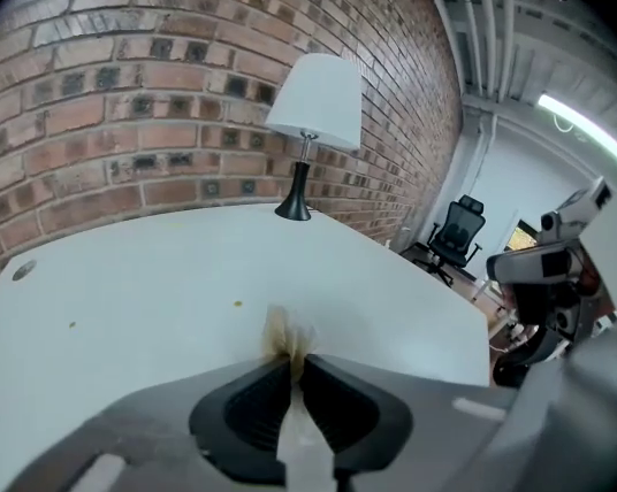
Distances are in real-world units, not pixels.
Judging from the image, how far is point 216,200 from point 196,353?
37.9 centimeters
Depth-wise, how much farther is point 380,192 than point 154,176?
72.0 centimeters
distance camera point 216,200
39.6 centimeters
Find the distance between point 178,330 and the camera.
11.9 centimeters
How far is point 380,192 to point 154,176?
103.7 centimeters
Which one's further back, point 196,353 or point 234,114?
point 234,114
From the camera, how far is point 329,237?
38.0 centimeters
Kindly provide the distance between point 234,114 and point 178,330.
43.1 centimeters
